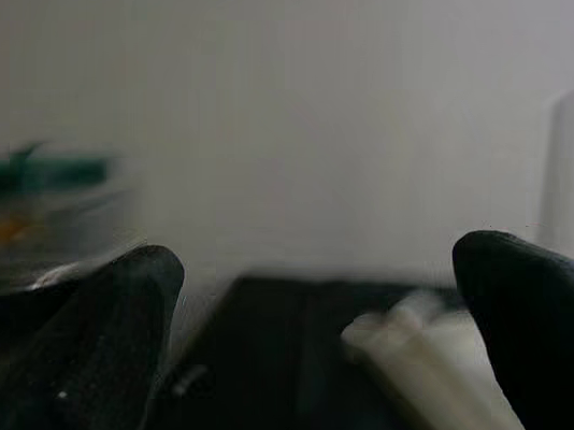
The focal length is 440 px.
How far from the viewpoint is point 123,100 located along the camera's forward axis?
33.04 inches

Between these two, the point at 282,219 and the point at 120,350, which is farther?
the point at 282,219

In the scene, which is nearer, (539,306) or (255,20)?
(539,306)

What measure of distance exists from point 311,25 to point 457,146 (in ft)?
1.177

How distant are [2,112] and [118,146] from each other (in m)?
0.242

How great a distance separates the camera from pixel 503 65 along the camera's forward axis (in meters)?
0.815

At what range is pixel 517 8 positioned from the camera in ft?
2.643

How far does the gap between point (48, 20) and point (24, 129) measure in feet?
0.703

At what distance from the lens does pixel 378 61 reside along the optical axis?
0.816 metres

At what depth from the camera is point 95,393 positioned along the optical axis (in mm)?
62

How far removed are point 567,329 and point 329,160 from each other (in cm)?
78.2

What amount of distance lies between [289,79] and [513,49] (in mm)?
424

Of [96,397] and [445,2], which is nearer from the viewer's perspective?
[96,397]

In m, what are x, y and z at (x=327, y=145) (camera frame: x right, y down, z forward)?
(0.077, -0.132, 0.834)

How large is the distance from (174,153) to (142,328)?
0.807 meters

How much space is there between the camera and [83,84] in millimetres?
839

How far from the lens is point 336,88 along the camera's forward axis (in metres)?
0.822

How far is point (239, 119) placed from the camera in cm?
83.4

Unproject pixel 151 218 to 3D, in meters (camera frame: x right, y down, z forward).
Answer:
(-0.270, 0.007, 0.872)

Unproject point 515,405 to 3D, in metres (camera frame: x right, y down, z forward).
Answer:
(0.042, 0.035, 0.080)

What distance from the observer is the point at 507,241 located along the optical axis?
89 millimetres
